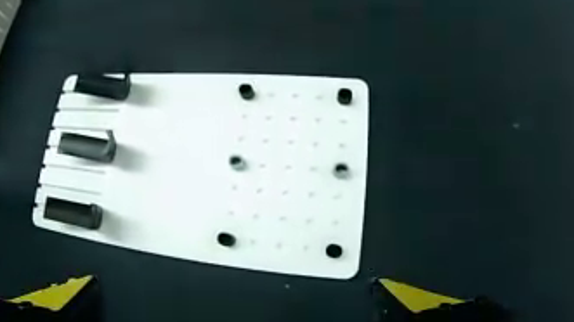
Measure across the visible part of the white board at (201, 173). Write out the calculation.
True size ≈ 15.9 cm
Edge pixels: (194, 260), (211, 74)
Apparent size = sqrt((211 - 194)^2 + (260 - 74)^2) = 187 px
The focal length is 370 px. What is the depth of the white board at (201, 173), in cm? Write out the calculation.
Depth = focal length * true size / apparent size = 370 * 15.9 / 187 = 31.5 cm
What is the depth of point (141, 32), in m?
0.362
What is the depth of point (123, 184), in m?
0.306
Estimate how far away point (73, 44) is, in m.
0.382
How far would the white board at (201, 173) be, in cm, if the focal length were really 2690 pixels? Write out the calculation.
Depth = focal length * true size / apparent size = 2690 * 15.9 / 187 = 228.7 cm
